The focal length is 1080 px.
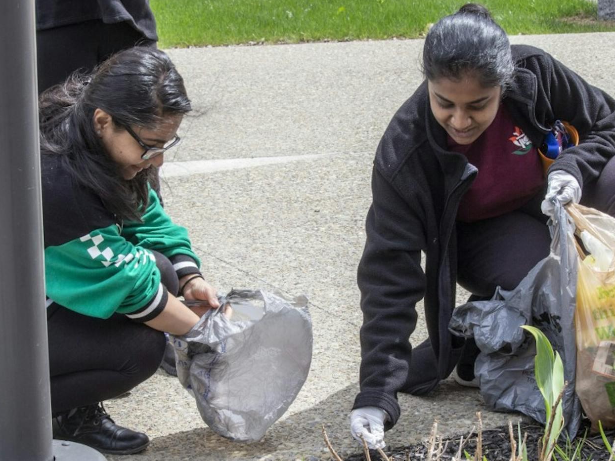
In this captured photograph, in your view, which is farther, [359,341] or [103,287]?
[359,341]

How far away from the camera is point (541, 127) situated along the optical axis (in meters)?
3.08

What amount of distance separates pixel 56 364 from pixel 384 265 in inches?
35.8

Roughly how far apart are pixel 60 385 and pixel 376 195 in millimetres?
995

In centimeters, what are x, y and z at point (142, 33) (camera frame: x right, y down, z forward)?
(-57, -68, 369)

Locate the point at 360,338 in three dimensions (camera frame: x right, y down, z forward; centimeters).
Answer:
(15, 30, 299)

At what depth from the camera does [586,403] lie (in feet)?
8.94

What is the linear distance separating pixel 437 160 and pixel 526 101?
31cm

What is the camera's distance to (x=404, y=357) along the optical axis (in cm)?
287

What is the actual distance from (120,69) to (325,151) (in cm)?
280

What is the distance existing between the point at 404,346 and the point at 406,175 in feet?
1.52

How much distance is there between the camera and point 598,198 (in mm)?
3170

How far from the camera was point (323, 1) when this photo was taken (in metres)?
9.30

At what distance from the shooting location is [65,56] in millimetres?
3637

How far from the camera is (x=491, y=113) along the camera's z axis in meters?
2.85

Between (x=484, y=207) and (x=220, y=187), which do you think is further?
(x=220, y=187)

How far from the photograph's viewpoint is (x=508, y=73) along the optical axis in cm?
286

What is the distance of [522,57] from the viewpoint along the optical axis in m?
3.07

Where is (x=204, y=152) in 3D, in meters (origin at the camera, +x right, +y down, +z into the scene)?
(-0.52, -0.40, 5.48)

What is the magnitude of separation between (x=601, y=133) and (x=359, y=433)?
123cm

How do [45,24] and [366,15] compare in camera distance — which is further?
[366,15]

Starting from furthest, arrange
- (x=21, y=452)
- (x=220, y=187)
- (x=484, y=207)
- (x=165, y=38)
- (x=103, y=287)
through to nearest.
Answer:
(x=165, y=38) → (x=220, y=187) → (x=484, y=207) → (x=103, y=287) → (x=21, y=452)

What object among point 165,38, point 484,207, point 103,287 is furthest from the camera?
point 165,38
